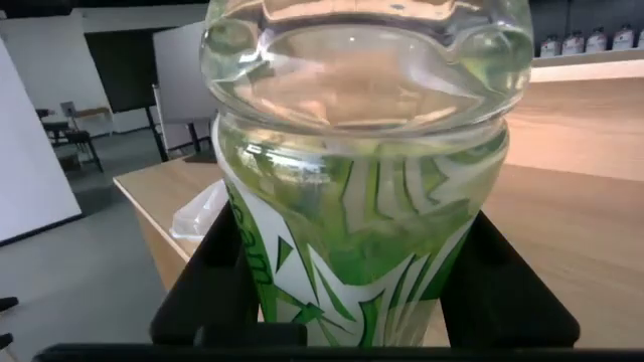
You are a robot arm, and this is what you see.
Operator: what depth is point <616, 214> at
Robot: 15 inches.
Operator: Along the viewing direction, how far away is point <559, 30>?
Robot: 68 inches.
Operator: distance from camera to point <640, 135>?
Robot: 17 inches.
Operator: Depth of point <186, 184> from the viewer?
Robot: 33 inches.
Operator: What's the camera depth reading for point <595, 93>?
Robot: 18 inches.
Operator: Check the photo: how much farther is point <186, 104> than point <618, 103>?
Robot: 28 inches.
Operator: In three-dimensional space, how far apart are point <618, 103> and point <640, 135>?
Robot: 2 inches.
